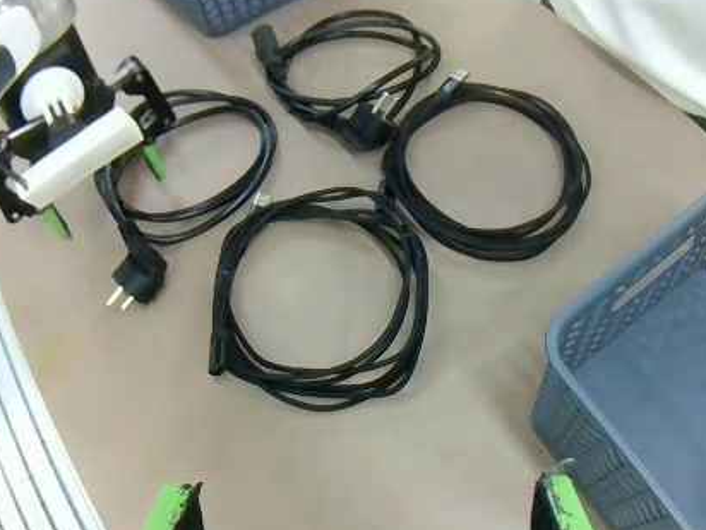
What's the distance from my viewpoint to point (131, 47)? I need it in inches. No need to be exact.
25 in

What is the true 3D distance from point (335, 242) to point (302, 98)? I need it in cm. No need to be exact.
14 cm

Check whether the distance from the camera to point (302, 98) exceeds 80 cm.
no

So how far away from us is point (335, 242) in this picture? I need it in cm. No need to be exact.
48 cm

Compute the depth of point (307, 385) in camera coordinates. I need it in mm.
414 mm

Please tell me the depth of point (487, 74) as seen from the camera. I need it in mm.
553 mm

